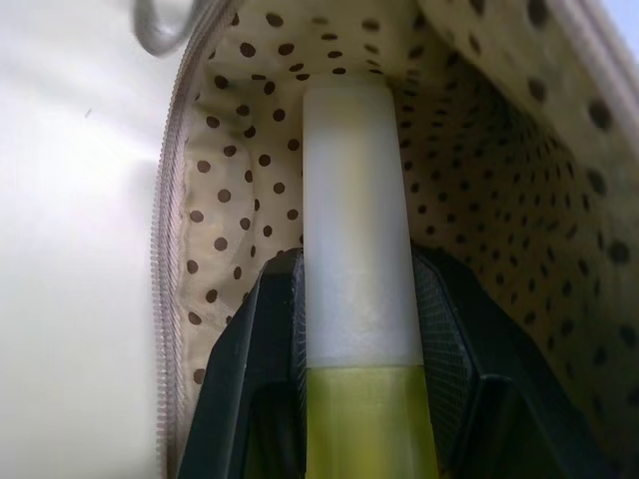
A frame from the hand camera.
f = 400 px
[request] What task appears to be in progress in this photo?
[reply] A gripper appears to be placing an item into, or removing it from, an open zippered pouch.
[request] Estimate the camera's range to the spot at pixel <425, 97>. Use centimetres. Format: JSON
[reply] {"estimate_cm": 9.7}
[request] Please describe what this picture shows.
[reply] A black gripper holds a cylindrical object with a translucent whitish upper part and a yellow-green lower part over an open zippered pouch lined with cream polka-dot fabric, beside a white surface.
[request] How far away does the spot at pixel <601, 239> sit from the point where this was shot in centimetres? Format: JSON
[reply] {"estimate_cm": 6.3}
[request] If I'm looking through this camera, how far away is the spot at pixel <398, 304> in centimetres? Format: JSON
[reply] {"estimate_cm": 8.1}
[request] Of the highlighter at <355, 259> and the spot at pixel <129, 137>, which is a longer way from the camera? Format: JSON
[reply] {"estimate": "spot at pixel <129, 137>"}
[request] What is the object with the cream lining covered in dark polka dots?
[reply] An open zippered pouch
